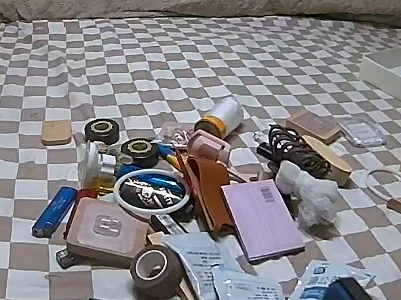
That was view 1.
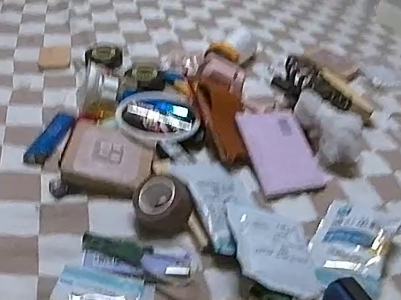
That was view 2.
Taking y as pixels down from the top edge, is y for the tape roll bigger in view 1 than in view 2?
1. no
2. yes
2.
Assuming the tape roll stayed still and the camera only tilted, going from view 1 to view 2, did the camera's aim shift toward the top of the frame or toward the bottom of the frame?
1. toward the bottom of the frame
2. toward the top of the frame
1.
